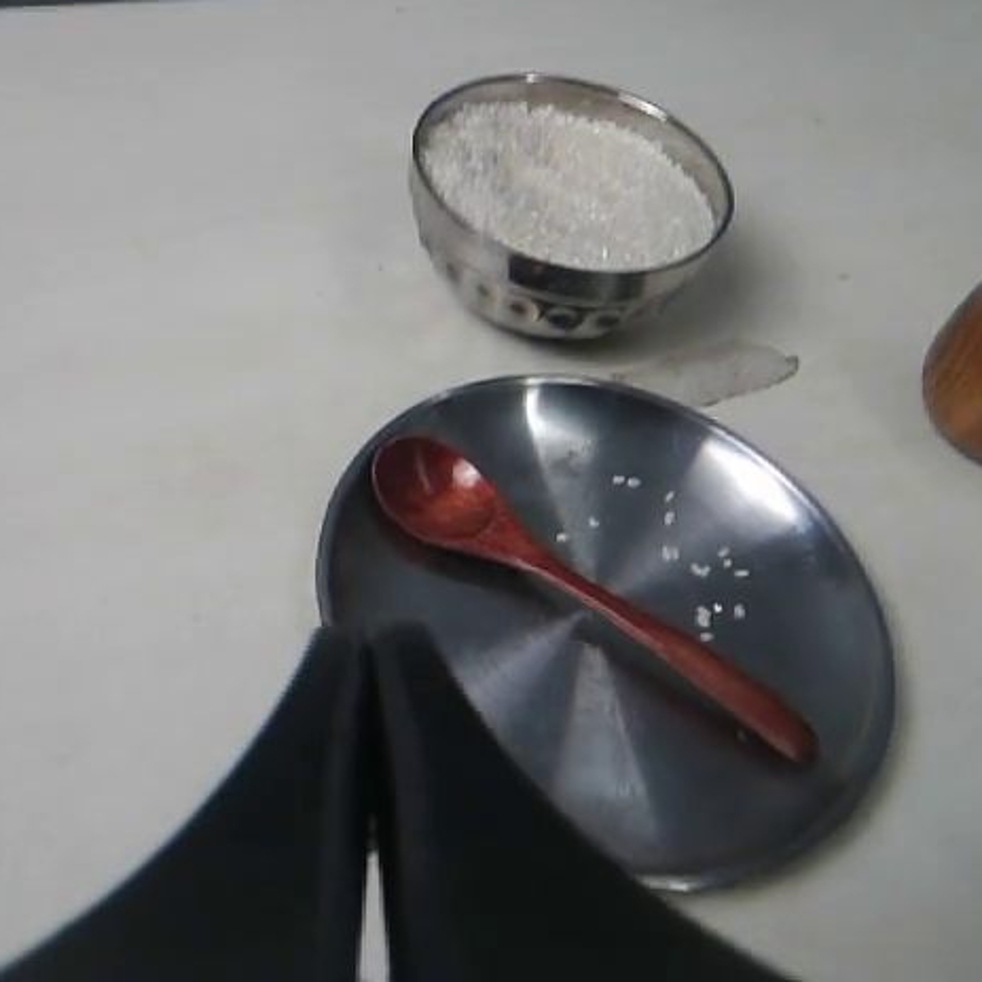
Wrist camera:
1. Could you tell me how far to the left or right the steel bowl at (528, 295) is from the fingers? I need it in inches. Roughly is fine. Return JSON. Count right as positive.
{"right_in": 3}
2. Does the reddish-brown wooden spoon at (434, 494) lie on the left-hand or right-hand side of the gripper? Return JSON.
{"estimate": "right"}
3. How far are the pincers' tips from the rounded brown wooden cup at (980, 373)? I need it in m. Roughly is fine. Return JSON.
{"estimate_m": 0.40}
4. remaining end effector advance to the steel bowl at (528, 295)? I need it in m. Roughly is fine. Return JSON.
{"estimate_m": 0.32}
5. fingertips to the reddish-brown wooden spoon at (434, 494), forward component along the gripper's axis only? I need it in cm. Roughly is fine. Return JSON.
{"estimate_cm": 26}
